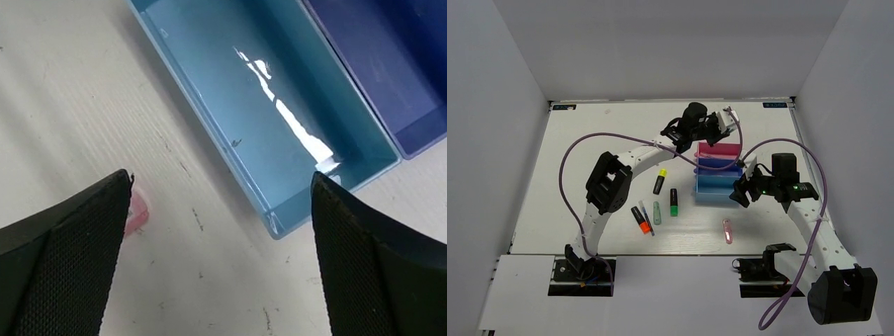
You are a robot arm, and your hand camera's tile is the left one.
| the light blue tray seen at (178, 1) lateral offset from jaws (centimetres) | left by 3 |
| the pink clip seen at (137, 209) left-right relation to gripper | left |
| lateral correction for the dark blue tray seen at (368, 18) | right |
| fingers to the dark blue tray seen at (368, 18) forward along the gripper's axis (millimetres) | 145 |
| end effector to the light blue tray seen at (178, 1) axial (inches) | 6 |
